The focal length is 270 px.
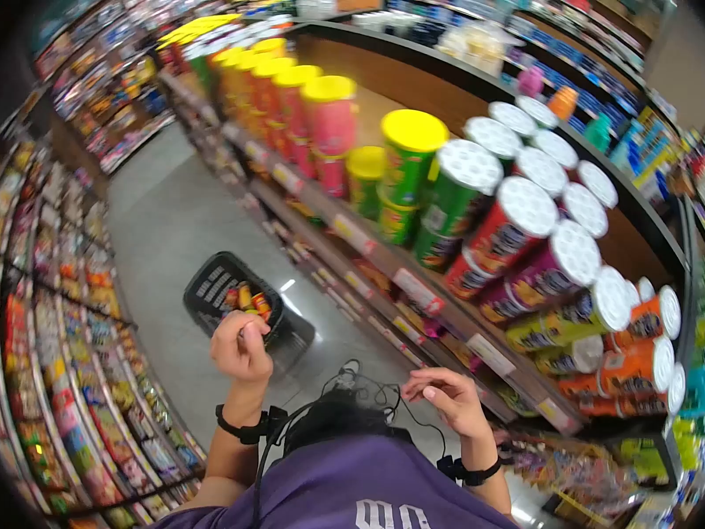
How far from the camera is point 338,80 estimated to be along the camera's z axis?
0.321 m

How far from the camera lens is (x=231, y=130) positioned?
0.651 metres

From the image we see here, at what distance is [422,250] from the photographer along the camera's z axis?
42.3 cm

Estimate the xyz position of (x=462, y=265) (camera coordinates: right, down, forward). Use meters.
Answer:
(0.156, 0.002, 0.366)

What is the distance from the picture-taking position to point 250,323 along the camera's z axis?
0.273 meters

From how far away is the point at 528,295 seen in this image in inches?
10.78

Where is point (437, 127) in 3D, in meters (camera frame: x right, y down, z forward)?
(0.095, -0.155, 0.269)

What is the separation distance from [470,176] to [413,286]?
242 millimetres

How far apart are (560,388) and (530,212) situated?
348mm

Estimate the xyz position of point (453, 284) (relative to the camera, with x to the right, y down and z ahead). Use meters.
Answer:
(0.156, 0.031, 0.397)

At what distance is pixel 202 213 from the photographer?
2241 millimetres

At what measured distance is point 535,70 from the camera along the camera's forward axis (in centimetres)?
50.1

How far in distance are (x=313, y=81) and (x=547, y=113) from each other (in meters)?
0.376

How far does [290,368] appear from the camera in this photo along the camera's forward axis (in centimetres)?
147.5

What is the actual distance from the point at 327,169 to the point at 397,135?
206mm

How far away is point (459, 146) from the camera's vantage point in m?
0.263
